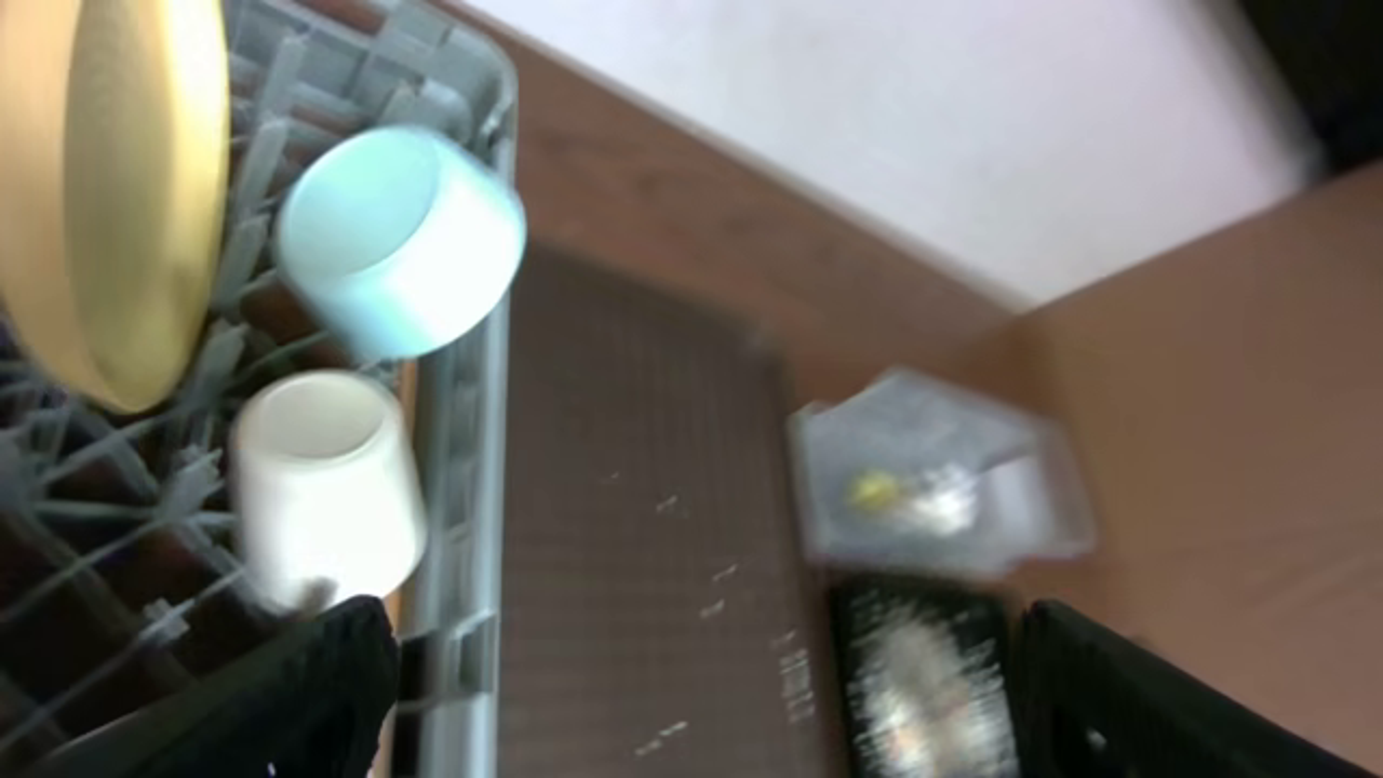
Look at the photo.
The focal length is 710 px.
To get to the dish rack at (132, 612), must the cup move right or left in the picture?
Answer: Left.
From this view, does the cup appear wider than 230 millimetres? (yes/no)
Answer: No.
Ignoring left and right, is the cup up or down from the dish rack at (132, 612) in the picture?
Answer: Up.
